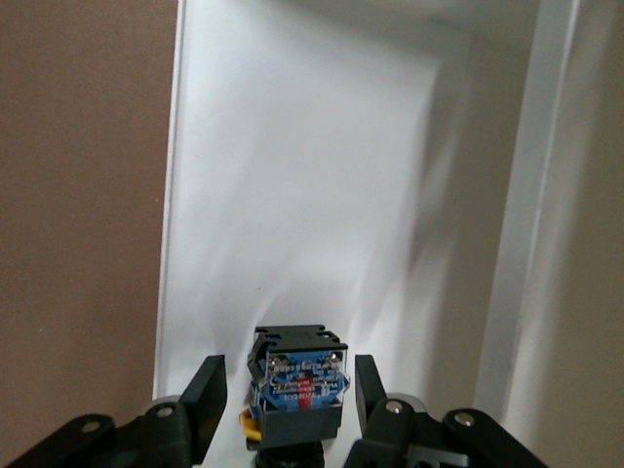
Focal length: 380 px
Q: Is the spot @ [312, 195] in front of the spot at [215, 47], as seen from the camera?
A: No.
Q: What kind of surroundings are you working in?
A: You are working at a smooth white container-like space with raised sides, next to a brown surface.
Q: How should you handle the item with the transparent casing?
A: Grip it gently by its sides so the clear casing doesn't crack.
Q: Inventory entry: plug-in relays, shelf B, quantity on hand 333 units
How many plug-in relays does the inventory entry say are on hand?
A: 333 units
Q: Along the viewing direction, how far away is the spot @ [297, 385]?
A: It's roughly 14.6 centimetres from the lens.
Q: From where the camera is, is the spot at [560, 283] the more distant one compared to the spot at [88, 224]?
A: No.
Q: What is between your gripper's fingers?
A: A small clear-cased electronic part
Q: Give me the range from the camera to the spot at [309, 175].
A: That's 16.3 centimetres.
